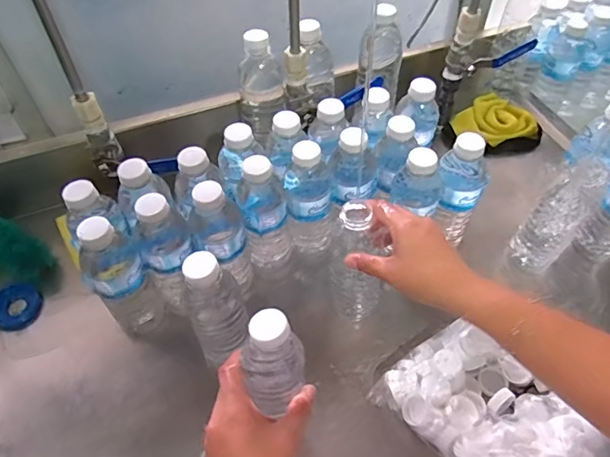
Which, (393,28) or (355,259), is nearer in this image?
(355,259)

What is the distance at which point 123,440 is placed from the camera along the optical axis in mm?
511

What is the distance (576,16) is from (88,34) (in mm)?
793

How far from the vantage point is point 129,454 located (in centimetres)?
50.5

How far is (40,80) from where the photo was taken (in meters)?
0.69

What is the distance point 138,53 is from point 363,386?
558 millimetres

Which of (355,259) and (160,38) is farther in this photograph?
(160,38)

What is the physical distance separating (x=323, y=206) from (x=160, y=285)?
21.5 cm

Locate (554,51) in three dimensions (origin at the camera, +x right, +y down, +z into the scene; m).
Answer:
(0.430, -0.306, 0.820)

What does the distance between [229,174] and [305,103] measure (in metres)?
0.14

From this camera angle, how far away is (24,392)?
540 mm

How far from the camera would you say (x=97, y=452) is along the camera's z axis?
50.4 centimetres

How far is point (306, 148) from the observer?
1.719 ft

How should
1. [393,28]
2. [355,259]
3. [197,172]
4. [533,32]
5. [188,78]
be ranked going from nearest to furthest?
1. [355,259]
2. [197,172]
3. [393,28]
4. [188,78]
5. [533,32]

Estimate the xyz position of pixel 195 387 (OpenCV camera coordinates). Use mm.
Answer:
(-123, 179, 545)

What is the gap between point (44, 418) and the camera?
0.53 metres

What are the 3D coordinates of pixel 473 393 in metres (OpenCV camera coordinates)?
(0.180, 0.176, 0.509)

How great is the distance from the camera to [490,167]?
76.4cm

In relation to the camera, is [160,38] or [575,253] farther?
[160,38]

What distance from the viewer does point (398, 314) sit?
59.7cm

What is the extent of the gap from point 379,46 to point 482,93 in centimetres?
21.0

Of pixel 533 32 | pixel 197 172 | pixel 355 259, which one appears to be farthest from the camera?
pixel 533 32

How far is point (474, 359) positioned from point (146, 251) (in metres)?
0.38
